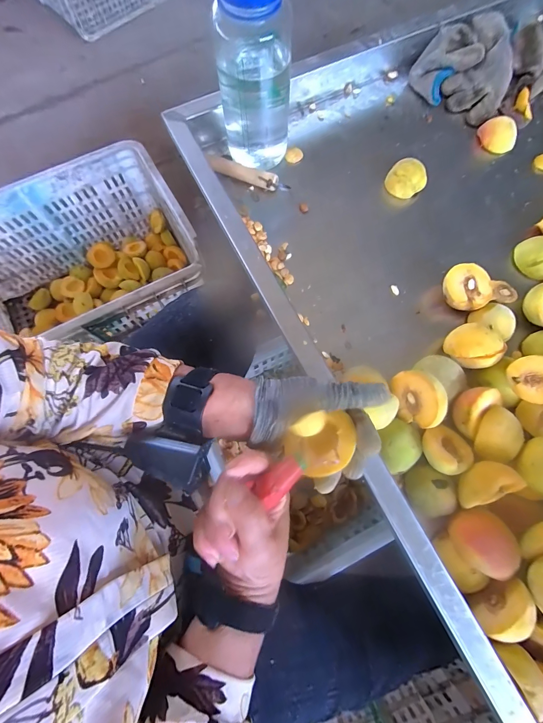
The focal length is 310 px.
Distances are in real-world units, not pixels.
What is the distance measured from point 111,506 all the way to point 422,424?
0.314 meters

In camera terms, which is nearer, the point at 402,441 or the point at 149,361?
the point at 149,361

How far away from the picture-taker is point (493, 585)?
320 millimetres

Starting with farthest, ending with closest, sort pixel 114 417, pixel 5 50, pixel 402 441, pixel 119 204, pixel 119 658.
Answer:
1. pixel 5 50
2. pixel 119 204
3. pixel 402 441
4. pixel 114 417
5. pixel 119 658

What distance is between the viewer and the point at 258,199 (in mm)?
477

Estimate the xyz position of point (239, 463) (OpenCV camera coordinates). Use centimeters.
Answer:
(-2.5, 7.8, 23.8)

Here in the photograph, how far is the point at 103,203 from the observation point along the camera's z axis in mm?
743

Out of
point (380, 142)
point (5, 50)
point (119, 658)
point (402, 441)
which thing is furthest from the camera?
point (5, 50)

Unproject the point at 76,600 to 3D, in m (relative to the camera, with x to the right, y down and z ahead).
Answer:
(-0.115, 0.141, 0.184)

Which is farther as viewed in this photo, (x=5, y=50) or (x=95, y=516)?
(x=5, y=50)

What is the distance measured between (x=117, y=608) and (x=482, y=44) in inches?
33.37

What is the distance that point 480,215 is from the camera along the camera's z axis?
474 millimetres

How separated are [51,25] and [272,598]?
5.975ft

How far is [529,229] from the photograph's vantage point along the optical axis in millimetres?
470

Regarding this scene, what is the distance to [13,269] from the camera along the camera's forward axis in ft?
2.551

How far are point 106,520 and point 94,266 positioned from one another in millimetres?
756

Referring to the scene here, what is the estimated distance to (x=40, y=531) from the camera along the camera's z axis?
176mm

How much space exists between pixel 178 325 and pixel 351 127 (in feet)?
1.426

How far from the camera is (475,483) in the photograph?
13.04 inches

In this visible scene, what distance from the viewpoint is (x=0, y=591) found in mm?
153

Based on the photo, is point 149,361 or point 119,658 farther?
point 149,361

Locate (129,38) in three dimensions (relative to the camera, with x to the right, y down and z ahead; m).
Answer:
(-0.500, -1.139, 1.094)

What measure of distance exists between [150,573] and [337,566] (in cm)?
29.3
